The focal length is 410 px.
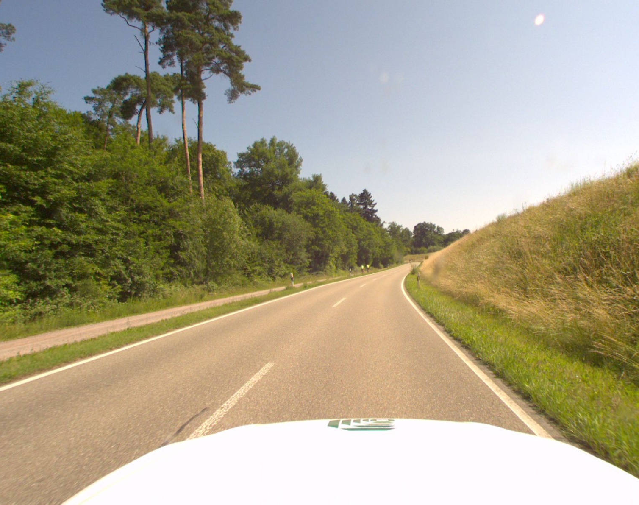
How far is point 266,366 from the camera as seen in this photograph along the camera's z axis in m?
6.22

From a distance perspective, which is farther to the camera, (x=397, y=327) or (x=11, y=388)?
(x=397, y=327)

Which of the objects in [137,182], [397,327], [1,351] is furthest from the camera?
[137,182]

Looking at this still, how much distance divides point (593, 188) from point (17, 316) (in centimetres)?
2199

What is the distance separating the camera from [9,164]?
18.5 meters

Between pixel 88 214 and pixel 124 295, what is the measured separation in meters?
4.58

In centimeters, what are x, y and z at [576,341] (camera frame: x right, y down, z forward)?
(469, 161, 704)

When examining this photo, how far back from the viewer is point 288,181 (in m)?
78.9

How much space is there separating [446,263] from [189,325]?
87.1 ft

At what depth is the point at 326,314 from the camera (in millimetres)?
12644

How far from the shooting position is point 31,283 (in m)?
18.9

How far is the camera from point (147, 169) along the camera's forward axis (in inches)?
953

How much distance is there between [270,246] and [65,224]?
90.0 feet

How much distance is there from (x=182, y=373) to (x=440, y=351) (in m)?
4.16

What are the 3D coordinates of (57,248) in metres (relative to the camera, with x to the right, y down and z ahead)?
(-10.39, -0.13, 17.53)

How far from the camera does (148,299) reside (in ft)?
71.8

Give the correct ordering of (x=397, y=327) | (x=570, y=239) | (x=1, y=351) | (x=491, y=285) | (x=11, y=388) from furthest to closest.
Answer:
(x=491, y=285) > (x=570, y=239) > (x=1, y=351) > (x=397, y=327) > (x=11, y=388)

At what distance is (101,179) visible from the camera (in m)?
23.1

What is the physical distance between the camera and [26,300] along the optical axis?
1698 cm

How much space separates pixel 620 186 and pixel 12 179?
23155mm

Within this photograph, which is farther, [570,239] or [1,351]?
[570,239]

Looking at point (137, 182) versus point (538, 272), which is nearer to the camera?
point (538, 272)

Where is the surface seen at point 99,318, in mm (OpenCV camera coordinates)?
(-8844, 2685, 17576)
